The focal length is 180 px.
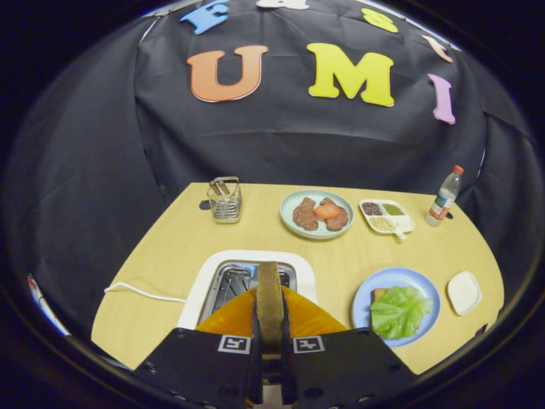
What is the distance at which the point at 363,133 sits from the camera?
0.617 meters

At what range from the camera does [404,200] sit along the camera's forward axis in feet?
1.832

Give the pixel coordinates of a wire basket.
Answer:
(224, 200)

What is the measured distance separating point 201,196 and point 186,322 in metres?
0.553

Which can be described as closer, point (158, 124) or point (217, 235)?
point (217, 235)

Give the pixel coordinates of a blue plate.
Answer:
(397,281)

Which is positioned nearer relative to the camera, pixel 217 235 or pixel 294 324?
pixel 294 324

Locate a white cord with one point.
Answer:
(141,292)

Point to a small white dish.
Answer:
(464, 291)

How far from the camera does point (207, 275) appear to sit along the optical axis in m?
0.164

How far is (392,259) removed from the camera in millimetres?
348

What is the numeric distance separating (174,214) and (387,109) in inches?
36.11

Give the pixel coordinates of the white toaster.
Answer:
(249,284)

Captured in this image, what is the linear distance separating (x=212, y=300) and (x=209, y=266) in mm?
44

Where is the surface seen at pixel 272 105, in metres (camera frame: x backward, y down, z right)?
(-0.591, -0.423, -0.002)

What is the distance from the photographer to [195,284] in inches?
6.01

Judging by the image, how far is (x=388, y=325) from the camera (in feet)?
0.623

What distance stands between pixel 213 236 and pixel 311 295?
1.154 feet

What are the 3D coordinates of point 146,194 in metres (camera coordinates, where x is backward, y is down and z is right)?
(-0.653, -0.053, -0.544)

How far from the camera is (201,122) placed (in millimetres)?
614

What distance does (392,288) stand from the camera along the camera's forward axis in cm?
25.5

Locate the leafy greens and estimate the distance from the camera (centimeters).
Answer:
[400,312], 20.4 centimeters
